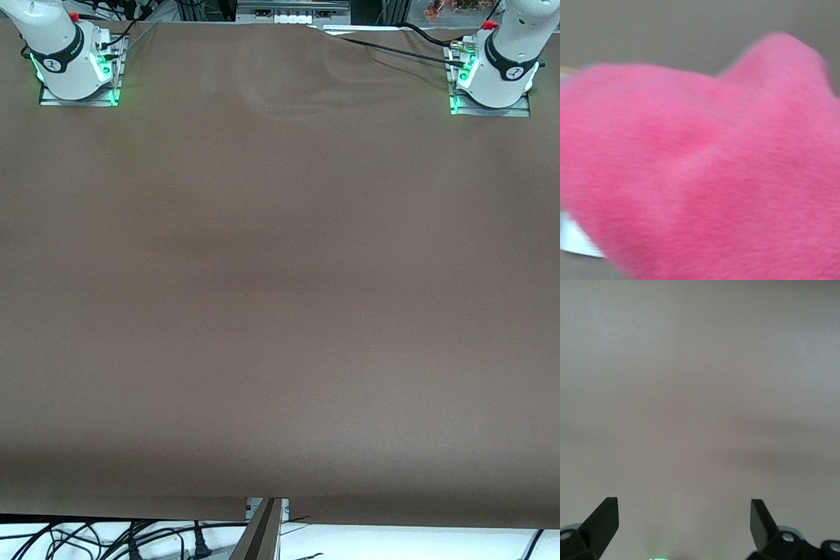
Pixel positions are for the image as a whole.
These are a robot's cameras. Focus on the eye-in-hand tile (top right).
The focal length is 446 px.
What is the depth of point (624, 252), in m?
0.155
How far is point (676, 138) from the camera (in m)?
0.160
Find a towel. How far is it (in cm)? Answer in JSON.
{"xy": [736, 183], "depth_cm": 15.2}
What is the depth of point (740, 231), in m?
0.151
